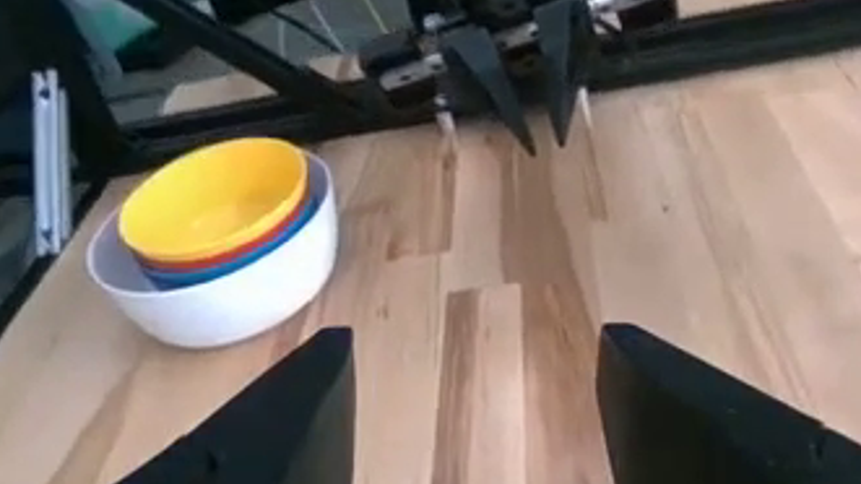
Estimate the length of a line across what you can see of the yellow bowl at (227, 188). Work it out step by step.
Real span ≈ 11.9 cm
Opposite edges: (120, 236), (304, 165)
Span in pixels = √((304 − 120)² + (236 − 165)²) = 197 px
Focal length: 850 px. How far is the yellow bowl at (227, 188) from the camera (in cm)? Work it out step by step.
Depth = focal length × real span ÷ span in pixels = 850 × 11.9 ÷ 197 = 51.3 cm
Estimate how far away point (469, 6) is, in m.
0.48
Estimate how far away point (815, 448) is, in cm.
7.2
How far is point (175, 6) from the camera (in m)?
0.66
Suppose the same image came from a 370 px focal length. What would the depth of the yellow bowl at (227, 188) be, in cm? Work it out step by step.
Depth = focal length × real span ÷ span in pixels = 370 × 11.9 ÷ 197 = 22.4 cm
